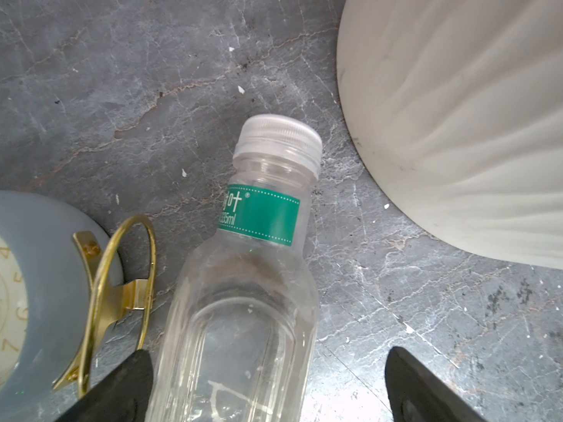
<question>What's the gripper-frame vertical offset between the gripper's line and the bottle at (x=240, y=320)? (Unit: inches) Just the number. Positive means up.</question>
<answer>0.6</answer>
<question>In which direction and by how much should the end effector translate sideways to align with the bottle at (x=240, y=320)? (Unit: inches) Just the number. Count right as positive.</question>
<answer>-0.4</answer>
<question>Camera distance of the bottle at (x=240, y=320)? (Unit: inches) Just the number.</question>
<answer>3.6</answer>
